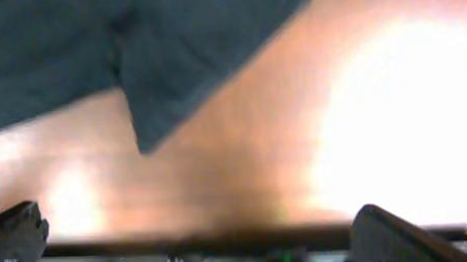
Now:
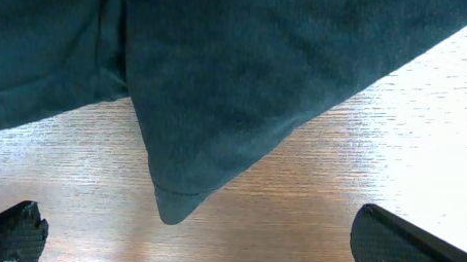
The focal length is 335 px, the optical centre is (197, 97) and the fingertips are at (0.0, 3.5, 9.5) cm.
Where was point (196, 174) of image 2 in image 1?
[156, 123]
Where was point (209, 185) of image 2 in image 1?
[164, 132]
